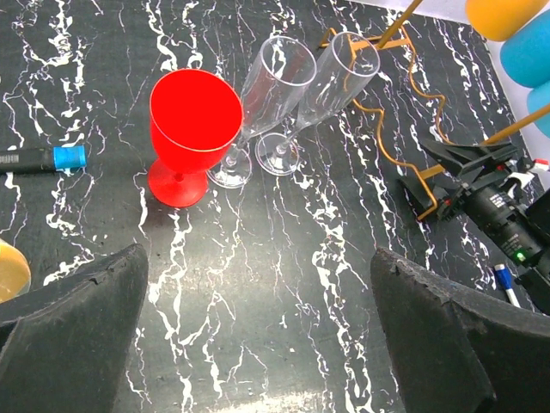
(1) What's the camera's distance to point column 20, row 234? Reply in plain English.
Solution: 0.388 m, roughly.
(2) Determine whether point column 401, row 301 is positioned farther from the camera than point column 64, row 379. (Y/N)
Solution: Y
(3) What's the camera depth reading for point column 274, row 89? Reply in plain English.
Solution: 0.327 m, roughly.
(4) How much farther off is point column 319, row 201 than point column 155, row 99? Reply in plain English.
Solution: Roughly 0.216 m farther from the camera.
